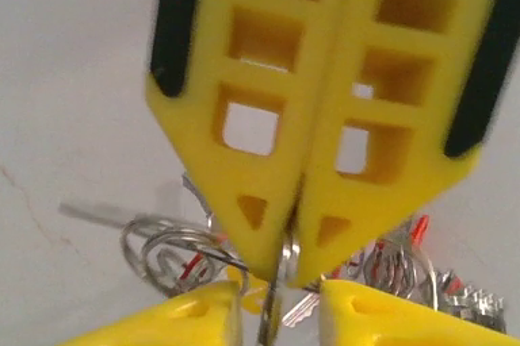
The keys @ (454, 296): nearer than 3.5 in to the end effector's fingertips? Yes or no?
no
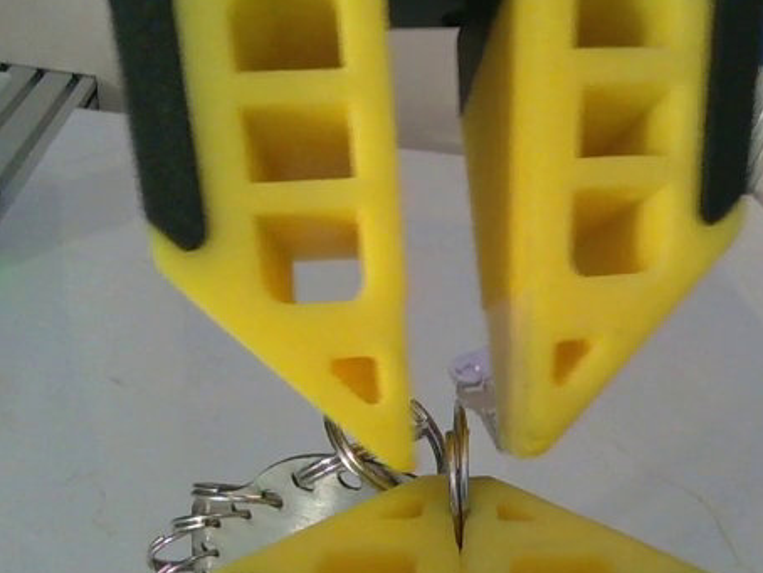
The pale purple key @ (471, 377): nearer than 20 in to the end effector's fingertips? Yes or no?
yes
